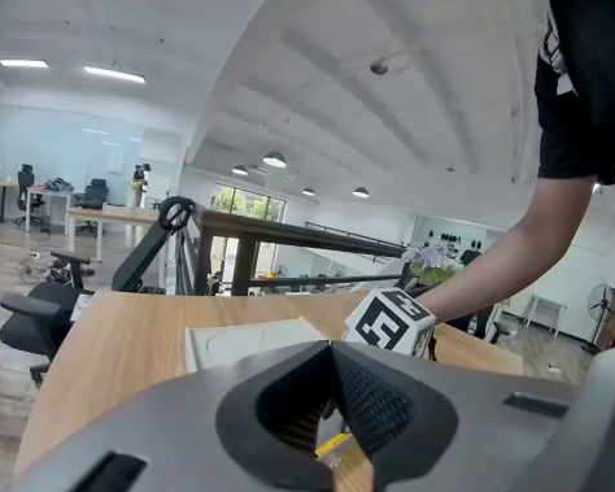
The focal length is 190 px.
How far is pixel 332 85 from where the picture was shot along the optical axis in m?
2.93

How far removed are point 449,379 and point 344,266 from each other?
19.799ft

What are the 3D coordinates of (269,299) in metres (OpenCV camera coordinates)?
(-0.140, 0.192, 0.698)

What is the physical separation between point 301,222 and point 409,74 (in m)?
5.09

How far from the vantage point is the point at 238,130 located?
5.02m

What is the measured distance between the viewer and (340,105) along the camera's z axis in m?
3.48

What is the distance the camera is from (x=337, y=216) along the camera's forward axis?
6.49m

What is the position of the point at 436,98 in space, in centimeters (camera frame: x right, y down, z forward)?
(195.1, -234.0, 222.4)

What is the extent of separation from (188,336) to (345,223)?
249.53 inches

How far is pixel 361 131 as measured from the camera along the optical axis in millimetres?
4197

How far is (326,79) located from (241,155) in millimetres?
4027

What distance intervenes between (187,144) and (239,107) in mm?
1467

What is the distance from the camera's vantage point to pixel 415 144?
4.07 metres

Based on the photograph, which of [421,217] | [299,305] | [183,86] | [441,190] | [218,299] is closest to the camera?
[218,299]

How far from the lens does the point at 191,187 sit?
5654 millimetres

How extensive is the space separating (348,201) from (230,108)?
4.40 metres

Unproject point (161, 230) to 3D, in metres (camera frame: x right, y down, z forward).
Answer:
(-0.601, -0.062, 0.722)

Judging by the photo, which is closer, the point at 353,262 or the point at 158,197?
the point at 158,197

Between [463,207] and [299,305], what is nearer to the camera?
[299,305]

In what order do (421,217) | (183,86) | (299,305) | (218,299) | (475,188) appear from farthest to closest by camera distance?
(421,217) → (475,188) → (183,86) → (299,305) → (218,299)

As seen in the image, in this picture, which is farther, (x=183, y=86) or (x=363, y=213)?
(x=363, y=213)

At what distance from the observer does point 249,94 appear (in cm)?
345.9

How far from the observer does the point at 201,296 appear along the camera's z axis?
582 millimetres
